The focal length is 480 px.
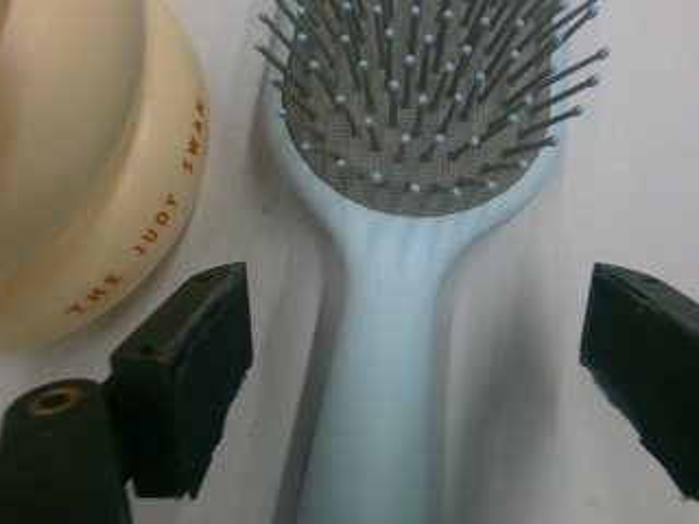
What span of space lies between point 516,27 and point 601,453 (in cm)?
9.6

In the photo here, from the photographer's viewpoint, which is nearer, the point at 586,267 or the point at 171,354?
the point at 171,354

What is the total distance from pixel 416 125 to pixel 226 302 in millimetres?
53

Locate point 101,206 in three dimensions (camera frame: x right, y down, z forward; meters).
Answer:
(-0.046, -0.010, 0.091)

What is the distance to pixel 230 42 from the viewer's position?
0.453ft

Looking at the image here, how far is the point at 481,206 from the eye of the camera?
0.332ft

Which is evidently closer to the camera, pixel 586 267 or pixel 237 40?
pixel 586 267

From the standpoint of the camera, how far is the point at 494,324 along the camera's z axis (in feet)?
0.380

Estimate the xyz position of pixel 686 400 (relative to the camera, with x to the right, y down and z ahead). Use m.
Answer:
(0.047, 0.019, 0.062)

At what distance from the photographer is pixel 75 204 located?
3.27 inches

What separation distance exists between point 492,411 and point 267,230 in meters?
0.072

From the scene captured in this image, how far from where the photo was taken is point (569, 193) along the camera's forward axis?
0.122m

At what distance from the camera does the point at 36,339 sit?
104mm

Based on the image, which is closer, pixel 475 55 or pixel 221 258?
pixel 475 55

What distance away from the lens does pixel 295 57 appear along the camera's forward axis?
94 millimetres

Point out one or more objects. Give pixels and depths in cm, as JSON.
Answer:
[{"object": "handle", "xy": [383, 361], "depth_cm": 9.4}]

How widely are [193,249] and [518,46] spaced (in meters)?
0.091

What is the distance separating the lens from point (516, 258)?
119mm
